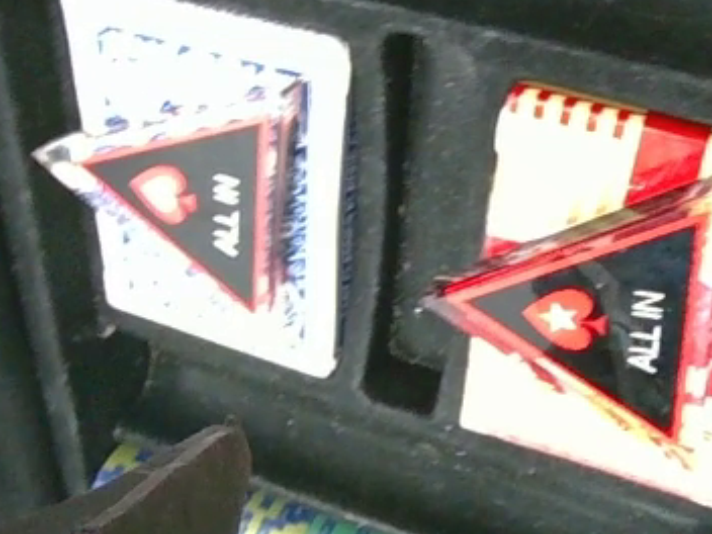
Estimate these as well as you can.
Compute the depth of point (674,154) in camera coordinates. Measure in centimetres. 15.6 cm
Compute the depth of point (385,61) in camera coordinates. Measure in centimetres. 17.8 cm
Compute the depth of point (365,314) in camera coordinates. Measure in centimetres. 22.1 cm
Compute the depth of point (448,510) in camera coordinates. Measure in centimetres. 25.5 cm
